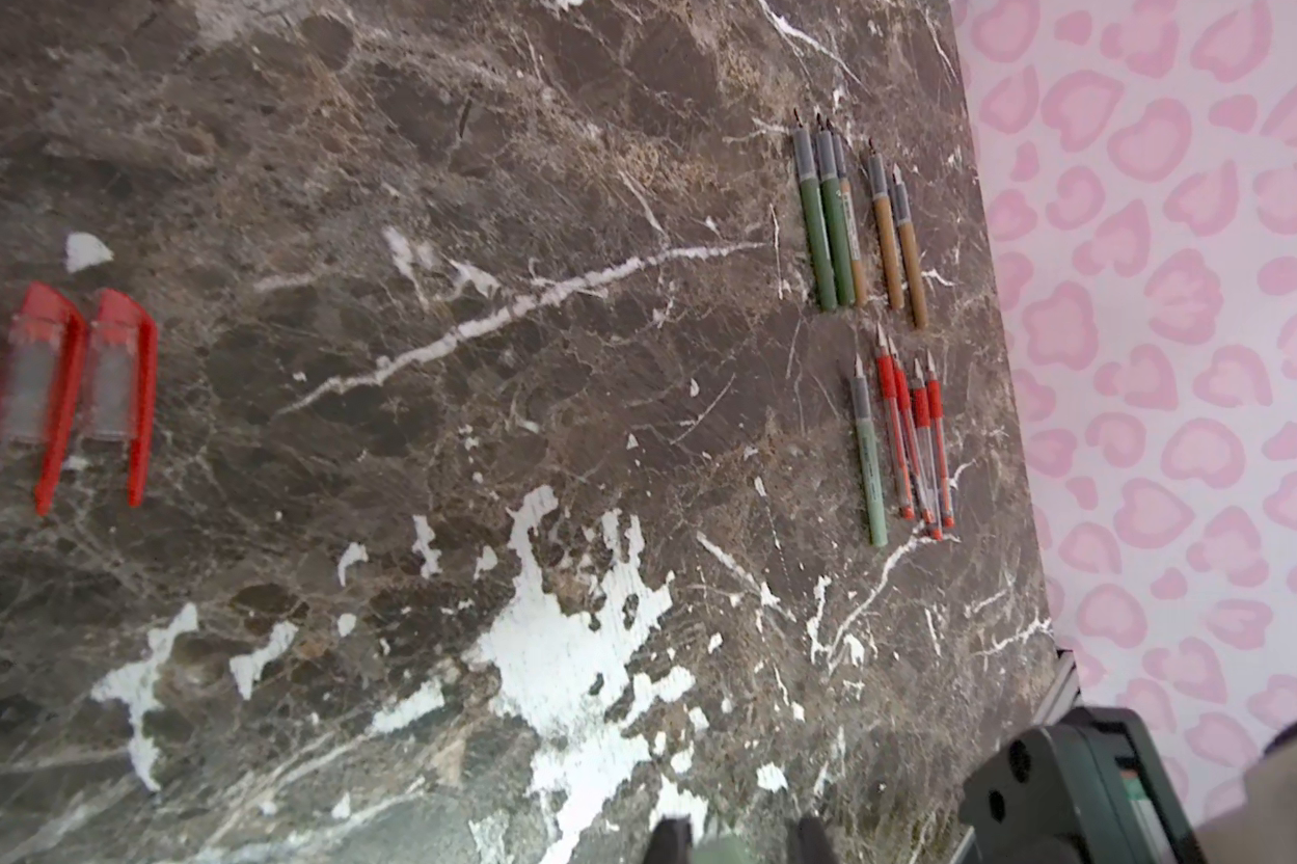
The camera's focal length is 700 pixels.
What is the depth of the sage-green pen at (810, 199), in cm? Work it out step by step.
Real size ≈ 12.6 cm
Endpoints: (796, 110), (829, 309)
Apparent size = √((829 - 796)² + (309 - 110)²) = 202 px
Distance = focal length × real size / apparent size = 700 × 12.6 / 202 = 43.7 cm
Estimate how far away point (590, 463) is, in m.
0.301
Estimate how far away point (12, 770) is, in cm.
16.2
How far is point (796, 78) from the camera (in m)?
0.472
